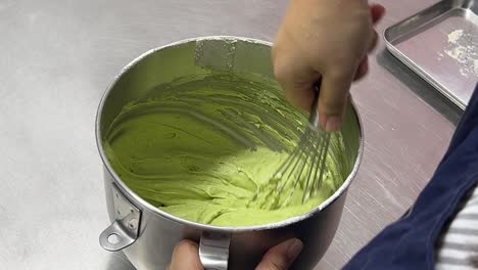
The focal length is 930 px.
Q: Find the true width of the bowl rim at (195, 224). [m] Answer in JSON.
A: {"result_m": 0.211}
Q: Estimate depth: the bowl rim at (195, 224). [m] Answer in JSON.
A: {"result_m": 0.746}
